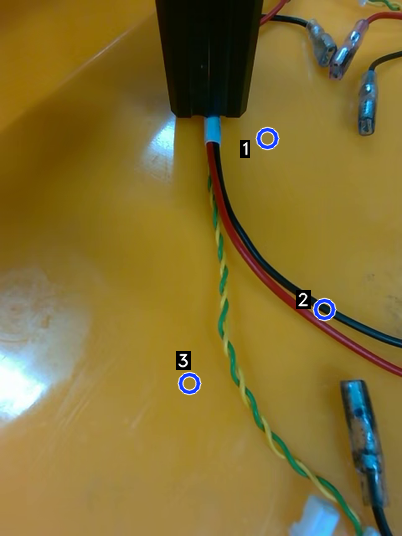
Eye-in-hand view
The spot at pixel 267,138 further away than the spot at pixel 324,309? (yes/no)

yes

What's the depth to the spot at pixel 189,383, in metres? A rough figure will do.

0.07 meters

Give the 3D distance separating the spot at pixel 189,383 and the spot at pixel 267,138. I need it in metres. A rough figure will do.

0.07 meters

